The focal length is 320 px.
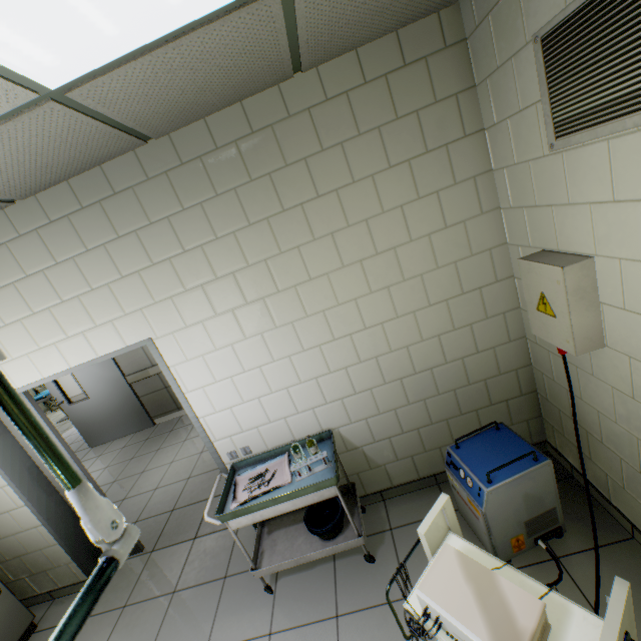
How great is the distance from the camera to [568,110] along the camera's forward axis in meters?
1.38

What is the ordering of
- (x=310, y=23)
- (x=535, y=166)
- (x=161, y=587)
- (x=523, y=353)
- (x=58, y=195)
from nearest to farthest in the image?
1. (x=310, y=23)
2. (x=535, y=166)
3. (x=58, y=195)
4. (x=523, y=353)
5. (x=161, y=587)

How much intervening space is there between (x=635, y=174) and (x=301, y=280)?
68.6 inches

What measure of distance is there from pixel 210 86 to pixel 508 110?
1604mm

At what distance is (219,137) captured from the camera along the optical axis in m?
2.03

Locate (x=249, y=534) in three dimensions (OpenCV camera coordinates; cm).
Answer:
(-68, 207, 310)

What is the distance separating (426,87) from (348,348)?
177cm

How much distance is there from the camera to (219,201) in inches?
84.5

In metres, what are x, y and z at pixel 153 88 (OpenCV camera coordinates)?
(-0.78, -1.08, 1.49)

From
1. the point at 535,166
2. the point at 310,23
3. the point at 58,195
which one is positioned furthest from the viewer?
the point at 58,195

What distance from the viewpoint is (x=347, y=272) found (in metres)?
2.30

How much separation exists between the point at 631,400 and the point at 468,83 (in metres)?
2.00

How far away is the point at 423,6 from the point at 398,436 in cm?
285

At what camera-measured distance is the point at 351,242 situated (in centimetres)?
223

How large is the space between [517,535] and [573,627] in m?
1.15

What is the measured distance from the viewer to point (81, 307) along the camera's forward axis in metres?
2.36

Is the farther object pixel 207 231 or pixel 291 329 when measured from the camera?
pixel 291 329

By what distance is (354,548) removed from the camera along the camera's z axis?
260 cm

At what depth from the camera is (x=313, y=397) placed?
2600mm

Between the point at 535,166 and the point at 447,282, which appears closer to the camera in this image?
the point at 535,166

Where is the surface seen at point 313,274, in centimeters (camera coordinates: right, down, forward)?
(-5, -33, 230)

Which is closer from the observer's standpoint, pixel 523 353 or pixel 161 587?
pixel 523 353

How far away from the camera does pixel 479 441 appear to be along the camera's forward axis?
2.23 metres
